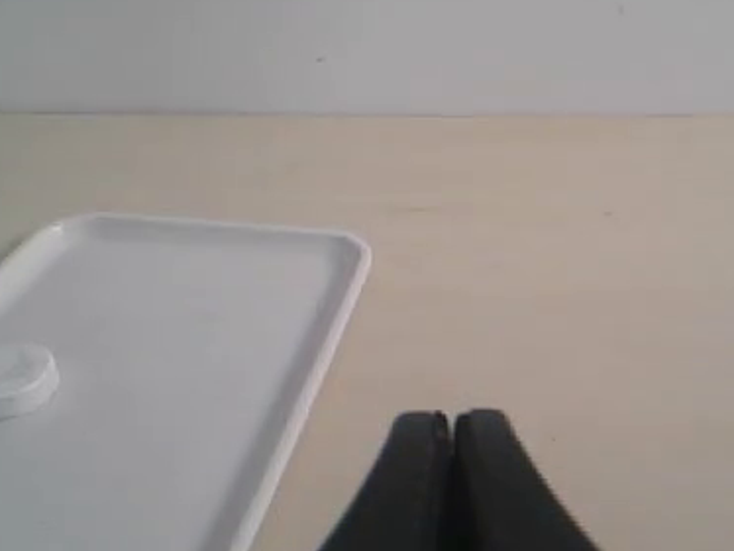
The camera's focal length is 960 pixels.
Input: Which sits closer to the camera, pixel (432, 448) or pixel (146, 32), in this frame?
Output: It's pixel (432, 448).
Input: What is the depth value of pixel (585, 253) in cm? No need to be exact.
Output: Looks like 53 cm.
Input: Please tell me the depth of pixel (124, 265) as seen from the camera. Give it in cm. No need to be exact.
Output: 54 cm or so.
